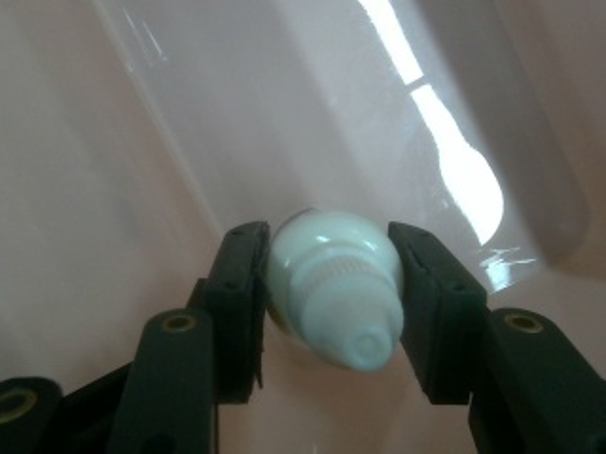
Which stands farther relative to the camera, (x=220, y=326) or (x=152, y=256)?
(x=152, y=256)

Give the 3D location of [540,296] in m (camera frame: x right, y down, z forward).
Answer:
(0.104, 0.030, 0.183)

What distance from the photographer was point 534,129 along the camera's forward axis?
173 mm

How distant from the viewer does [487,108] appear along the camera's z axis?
6.78 inches

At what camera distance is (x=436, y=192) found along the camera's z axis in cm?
17.7

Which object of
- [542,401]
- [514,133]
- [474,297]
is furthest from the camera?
[514,133]

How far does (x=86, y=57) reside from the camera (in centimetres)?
17.1

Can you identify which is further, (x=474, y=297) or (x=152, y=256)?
(x=152, y=256)

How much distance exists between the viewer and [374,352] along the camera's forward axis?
0.231 ft

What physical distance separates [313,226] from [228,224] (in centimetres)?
9.8

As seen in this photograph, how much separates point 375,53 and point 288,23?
0.124 ft

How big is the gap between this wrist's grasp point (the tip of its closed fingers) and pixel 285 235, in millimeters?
24

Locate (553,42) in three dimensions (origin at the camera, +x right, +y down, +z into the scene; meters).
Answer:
(0.099, -0.073, 0.165)

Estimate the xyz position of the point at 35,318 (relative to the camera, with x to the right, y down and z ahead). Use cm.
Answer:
(-12.6, 4.3, 18.7)

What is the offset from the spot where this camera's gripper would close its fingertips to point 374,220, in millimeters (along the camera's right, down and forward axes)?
(26, -9, 67)

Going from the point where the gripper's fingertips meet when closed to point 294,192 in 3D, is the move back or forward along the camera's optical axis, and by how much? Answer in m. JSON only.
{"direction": "forward", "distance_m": 0.066}

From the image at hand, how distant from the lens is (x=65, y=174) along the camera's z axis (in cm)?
17.8

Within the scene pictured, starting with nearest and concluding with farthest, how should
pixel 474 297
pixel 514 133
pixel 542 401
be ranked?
pixel 542 401 → pixel 474 297 → pixel 514 133

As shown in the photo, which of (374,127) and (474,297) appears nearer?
(474,297)

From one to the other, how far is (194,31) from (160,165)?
0.058 m

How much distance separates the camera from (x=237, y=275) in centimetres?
7.8

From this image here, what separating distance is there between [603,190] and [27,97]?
248 millimetres

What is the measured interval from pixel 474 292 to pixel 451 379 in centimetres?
1.7

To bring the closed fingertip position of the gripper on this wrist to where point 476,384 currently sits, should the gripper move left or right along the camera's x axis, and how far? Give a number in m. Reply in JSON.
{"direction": "right", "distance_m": 0.027}

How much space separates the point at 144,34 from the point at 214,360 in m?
0.155

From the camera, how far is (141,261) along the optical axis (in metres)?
0.183

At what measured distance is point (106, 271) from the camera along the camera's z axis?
184 mm
